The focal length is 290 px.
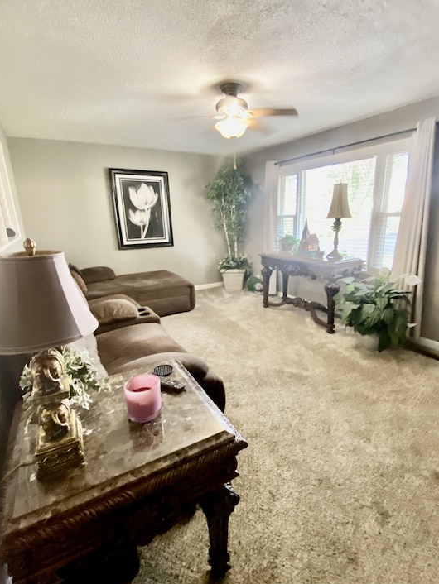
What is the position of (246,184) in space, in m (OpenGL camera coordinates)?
(0.44, 1.72, -4.67)

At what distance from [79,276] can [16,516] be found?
3.06m

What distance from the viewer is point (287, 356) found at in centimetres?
277

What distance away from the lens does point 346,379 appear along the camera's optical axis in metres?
2.35

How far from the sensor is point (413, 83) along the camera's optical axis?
2.25 m

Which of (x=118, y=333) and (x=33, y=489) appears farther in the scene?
(x=118, y=333)

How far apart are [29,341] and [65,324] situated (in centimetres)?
9

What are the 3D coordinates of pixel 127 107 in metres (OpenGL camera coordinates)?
(-0.84, 1.72, -2.79)

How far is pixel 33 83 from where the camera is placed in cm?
226

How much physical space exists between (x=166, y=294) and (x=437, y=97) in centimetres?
346

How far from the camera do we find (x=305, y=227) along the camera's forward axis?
378 cm

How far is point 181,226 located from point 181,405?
4260mm

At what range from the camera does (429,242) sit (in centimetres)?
270

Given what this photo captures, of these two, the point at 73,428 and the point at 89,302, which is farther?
the point at 89,302

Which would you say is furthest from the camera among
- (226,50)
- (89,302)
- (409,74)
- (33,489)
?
(89,302)

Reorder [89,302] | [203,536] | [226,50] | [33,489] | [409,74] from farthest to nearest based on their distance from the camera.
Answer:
1. [89,302]
2. [409,74]
3. [226,50]
4. [203,536]
5. [33,489]

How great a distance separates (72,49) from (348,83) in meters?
1.94

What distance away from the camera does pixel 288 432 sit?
71.6 inches

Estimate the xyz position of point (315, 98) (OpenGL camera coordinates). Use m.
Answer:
(0.85, 1.69, -2.53)

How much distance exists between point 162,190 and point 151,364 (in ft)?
12.6

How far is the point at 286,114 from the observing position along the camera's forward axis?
2.42 metres

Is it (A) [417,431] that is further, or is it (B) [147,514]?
(A) [417,431]

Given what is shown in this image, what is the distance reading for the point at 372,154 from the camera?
3076 millimetres
